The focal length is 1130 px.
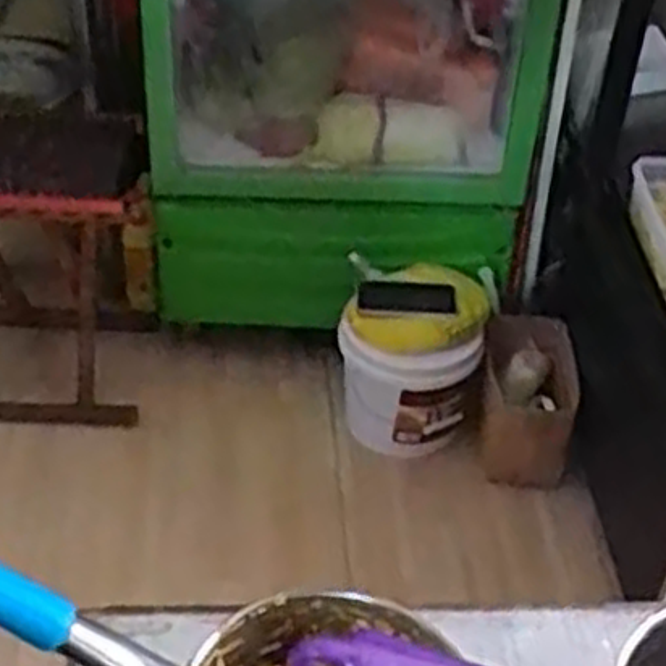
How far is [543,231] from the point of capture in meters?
1.80

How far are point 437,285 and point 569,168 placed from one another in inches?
10.77

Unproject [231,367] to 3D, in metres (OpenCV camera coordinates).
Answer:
(-0.169, 0.058, 1.876)

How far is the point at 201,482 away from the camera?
1.81 meters

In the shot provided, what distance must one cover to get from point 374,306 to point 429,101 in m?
0.49

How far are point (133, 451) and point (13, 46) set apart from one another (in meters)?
0.76

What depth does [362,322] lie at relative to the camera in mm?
1733

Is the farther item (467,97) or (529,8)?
(467,97)

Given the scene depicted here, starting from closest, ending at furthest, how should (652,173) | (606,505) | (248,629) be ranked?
(248,629), (652,173), (606,505)

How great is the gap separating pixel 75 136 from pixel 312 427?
590 mm

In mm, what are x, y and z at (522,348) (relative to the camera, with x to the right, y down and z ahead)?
(305, 25, 1830)

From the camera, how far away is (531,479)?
5.856 feet

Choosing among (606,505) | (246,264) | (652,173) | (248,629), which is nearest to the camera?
(248,629)

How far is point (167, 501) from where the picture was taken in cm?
180.5

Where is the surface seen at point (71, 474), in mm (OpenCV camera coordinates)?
(-420, 228, 1790)

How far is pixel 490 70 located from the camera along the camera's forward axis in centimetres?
195.1

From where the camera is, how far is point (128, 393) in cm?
181.9

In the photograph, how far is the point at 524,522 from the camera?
1.78 m

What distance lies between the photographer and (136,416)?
5.945 ft

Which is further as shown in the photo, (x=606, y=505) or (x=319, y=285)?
(x=319, y=285)

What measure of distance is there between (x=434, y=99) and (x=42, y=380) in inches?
33.02

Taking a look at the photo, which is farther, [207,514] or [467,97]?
[467,97]

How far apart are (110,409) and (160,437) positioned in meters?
0.09
